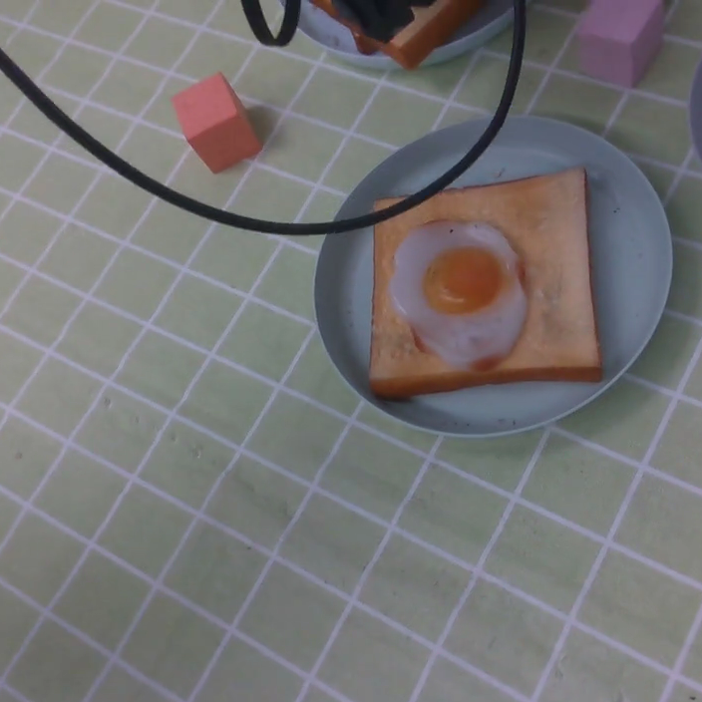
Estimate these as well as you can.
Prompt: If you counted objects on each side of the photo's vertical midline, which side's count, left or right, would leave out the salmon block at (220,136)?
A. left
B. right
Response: B. right

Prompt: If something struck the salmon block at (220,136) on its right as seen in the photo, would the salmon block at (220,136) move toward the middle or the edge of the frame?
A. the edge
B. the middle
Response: A. the edge

